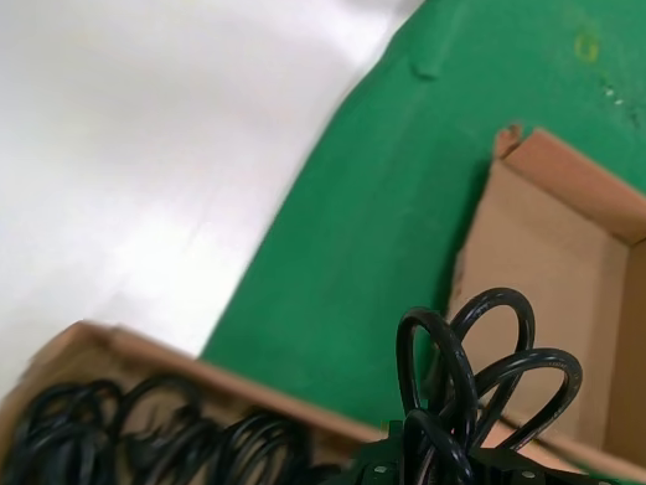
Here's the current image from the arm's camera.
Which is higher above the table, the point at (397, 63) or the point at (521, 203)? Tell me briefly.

Of the point at (397, 63) and the point at (521, 203), the point at (397, 63) is higher.

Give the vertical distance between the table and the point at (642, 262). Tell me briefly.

Measured up from the table, the point at (642, 262) is at 1.7 cm.

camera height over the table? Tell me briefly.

The lens's height over the table is 35.4 cm.

